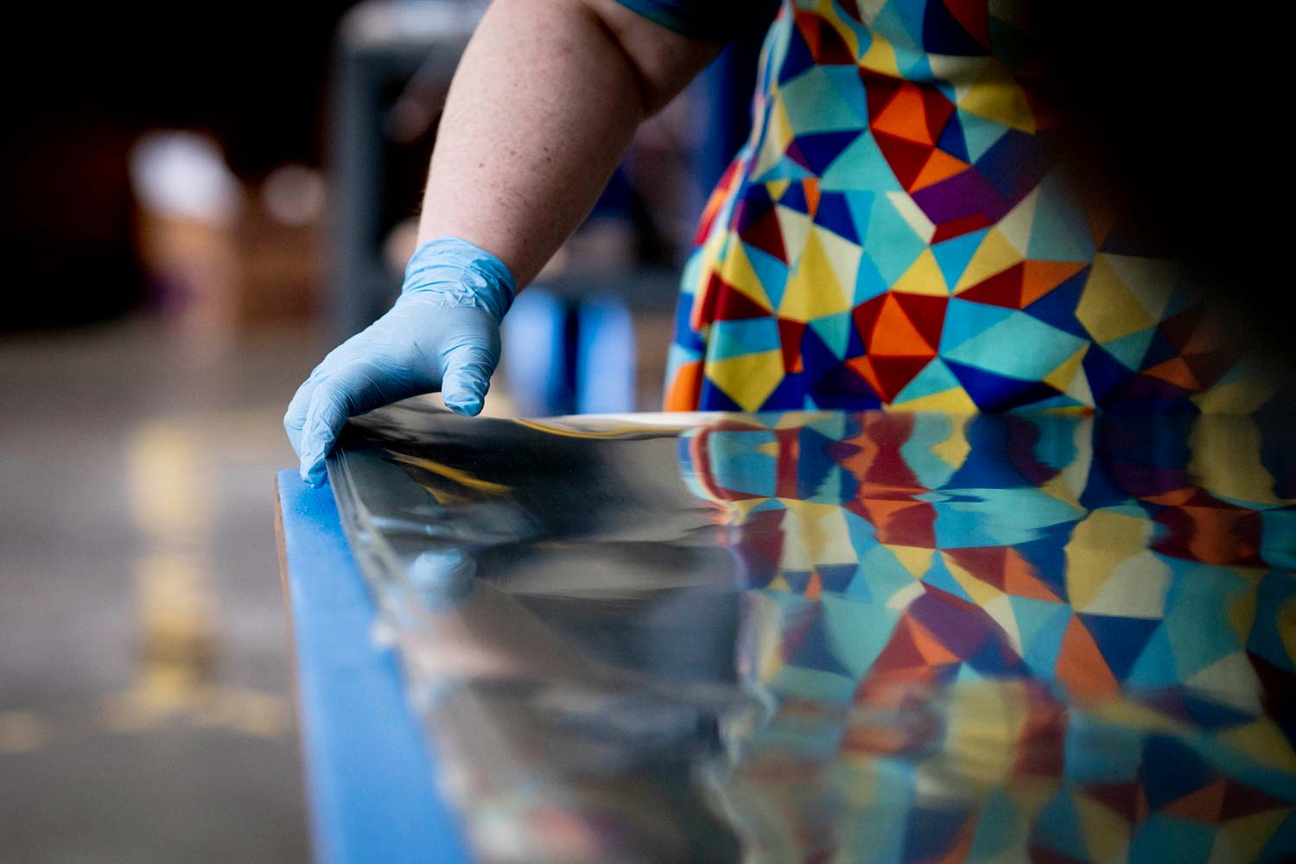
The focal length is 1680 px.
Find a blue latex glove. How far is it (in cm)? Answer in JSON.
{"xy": [409, 349], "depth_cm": 107.8}
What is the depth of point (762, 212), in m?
1.31
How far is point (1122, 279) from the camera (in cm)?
119.7
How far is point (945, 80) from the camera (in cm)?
121.2
